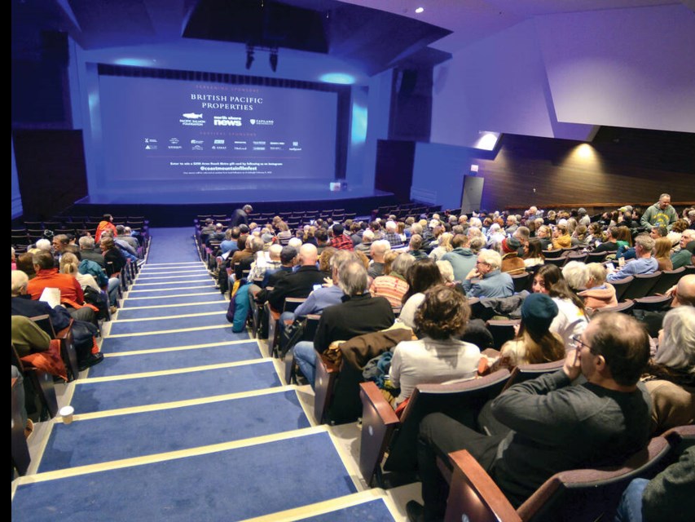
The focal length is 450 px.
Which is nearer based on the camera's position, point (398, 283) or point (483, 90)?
point (398, 283)

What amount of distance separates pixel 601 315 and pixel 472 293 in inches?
91.0

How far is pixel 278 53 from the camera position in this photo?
47.1 feet

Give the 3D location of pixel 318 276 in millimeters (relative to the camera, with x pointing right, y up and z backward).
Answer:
(-259, -138, -4167)

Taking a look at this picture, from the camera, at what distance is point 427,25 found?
479 inches

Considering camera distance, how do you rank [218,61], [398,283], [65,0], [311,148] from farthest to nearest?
1. [311,148]
2. [218,61]
3. [65,0]
4. [398,283]

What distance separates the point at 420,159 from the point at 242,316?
14981 mm

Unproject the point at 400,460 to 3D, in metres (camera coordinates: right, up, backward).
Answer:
(0.27, -1.00, -2.26)

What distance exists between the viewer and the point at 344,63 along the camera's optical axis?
1594cm

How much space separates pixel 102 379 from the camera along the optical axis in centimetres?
359

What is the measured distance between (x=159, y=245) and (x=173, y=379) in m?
9.32

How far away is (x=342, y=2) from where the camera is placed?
34.7 ft

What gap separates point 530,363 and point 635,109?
9.64 metres

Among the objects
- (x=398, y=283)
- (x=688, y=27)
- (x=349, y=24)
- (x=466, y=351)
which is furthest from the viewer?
(x=349, y=24)

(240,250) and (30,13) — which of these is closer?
(240,250)

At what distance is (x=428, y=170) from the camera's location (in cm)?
1808

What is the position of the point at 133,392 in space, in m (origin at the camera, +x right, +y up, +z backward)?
(-1.58, -0.97, -3.39)

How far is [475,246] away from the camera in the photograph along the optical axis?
17.8 ft

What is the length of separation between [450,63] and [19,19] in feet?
39.9

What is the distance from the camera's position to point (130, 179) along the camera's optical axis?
51.9 ft

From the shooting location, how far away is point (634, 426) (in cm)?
142

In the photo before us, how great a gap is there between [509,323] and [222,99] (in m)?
15.6
